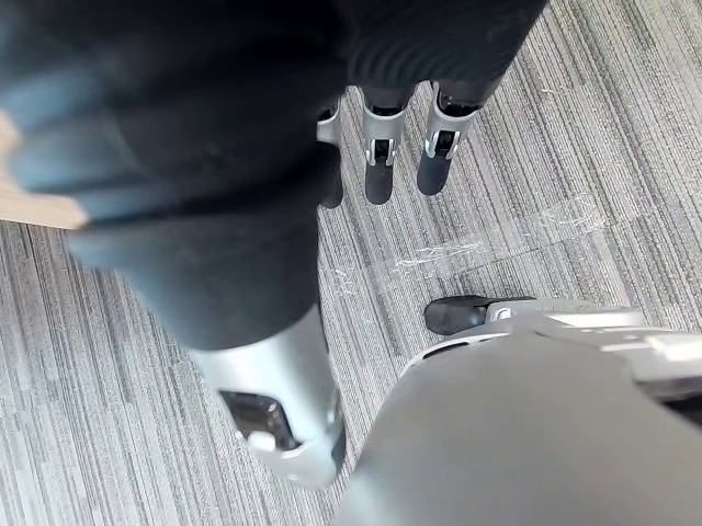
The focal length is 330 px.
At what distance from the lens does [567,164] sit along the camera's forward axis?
533mm

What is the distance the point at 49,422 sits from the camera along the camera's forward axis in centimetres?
85.2

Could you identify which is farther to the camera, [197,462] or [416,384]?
[197,462]

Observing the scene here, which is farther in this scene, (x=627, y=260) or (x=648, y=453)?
(x=627, y=260)

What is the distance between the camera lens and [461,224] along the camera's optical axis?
0.58 metres

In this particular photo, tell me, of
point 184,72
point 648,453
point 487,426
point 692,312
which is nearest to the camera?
point 184,72

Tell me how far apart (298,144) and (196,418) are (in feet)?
2.64

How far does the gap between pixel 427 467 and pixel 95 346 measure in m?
0.95

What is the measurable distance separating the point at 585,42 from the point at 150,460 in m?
1.17

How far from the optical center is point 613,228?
51.4 cm

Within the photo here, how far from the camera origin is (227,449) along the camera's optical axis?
699 millimetres

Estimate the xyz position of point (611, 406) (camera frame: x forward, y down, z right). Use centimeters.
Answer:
(9.2, 3.7, 7.6)

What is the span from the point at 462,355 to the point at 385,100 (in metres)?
0.12

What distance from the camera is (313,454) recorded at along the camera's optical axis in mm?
75

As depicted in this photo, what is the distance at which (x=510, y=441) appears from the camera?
9.0cm

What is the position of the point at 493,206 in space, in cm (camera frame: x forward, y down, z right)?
(56.3, -11.7, 25.9)

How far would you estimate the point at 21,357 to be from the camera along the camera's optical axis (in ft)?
2.91

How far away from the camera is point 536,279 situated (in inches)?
21.40

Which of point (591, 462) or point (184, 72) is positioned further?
point (591, 462)

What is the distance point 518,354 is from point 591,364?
0.03m

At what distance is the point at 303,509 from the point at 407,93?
748 millimetres

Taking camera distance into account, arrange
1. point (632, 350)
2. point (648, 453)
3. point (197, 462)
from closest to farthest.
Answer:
point (648, 453) < point (632, 350) < point (197, 462)

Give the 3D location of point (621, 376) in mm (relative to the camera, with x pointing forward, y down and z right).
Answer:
(107, 33, 91)
